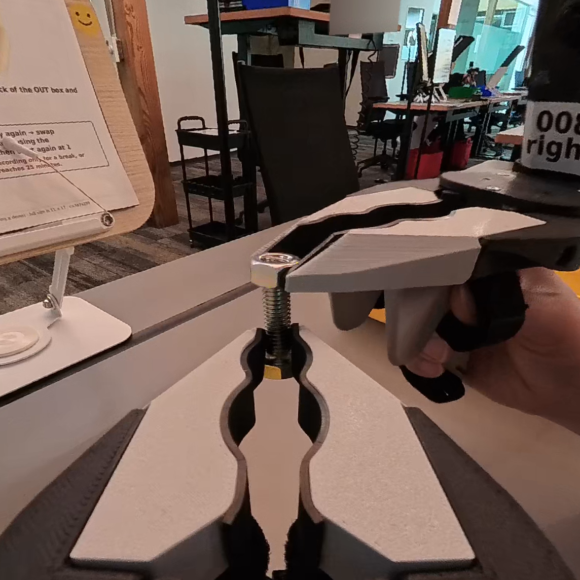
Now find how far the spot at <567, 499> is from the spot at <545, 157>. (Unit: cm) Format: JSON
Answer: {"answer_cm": 24.1}
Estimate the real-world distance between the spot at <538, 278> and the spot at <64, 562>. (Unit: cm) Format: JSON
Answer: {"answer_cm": 22.4}
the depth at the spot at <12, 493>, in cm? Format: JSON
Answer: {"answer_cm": 27.0}
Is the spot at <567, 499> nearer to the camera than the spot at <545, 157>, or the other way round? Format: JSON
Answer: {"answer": "spot at <545, 157>"}
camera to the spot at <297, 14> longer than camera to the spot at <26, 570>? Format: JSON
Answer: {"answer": true}
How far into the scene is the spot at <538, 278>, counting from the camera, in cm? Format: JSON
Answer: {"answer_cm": 20.9}
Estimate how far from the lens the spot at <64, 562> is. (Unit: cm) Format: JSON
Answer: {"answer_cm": 5.6}
